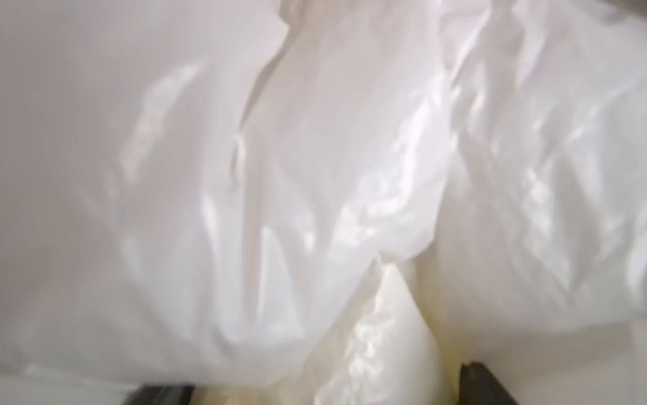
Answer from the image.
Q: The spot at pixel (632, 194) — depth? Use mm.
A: about 77 mm
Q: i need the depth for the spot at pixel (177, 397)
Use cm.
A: about 9.0 cm
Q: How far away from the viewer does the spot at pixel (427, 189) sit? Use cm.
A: about 7.9 cm
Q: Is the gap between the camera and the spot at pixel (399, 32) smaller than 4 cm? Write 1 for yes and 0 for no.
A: 0
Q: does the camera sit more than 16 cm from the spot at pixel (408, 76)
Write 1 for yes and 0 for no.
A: 0
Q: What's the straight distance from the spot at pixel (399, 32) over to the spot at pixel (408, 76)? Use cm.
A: about 0.8 cm
